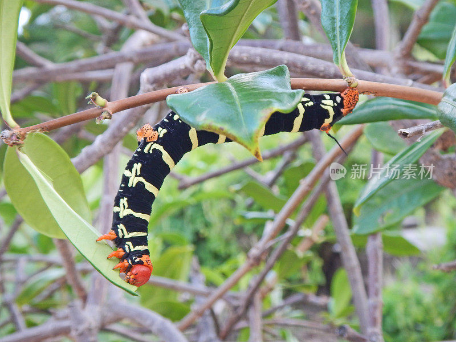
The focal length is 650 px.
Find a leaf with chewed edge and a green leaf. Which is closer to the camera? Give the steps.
Leaf with chewed edge: pixel (238, 104), depth ~ 23.5 cm
Green leaf: pixel (76, 228), depth ~ 26.6 cm
Compare the depths: 23.5 < 26.6
Closer: leaf with chewed edge
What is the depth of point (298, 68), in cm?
35.2
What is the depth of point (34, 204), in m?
0.324
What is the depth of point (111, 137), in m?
0.360
